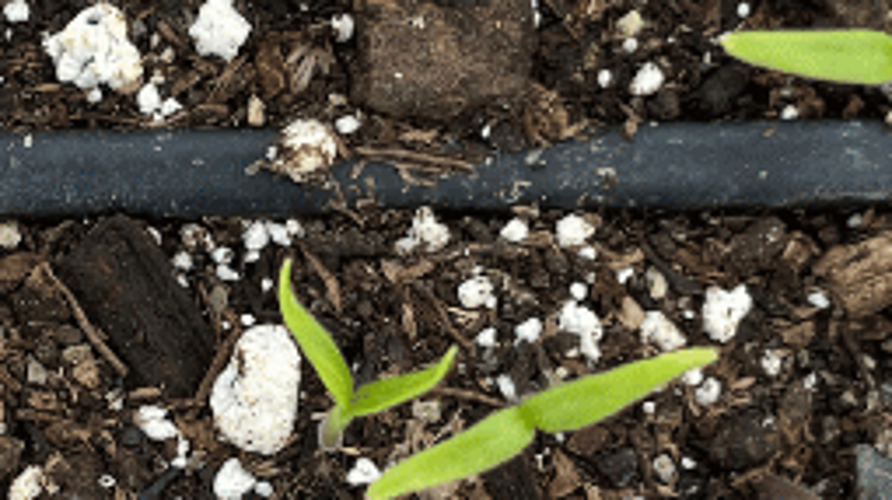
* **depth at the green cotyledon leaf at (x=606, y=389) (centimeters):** 13.0
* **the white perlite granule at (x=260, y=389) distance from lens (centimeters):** 14.6
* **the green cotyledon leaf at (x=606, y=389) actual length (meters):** 0.012
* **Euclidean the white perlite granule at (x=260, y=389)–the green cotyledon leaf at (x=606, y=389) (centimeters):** 2.6
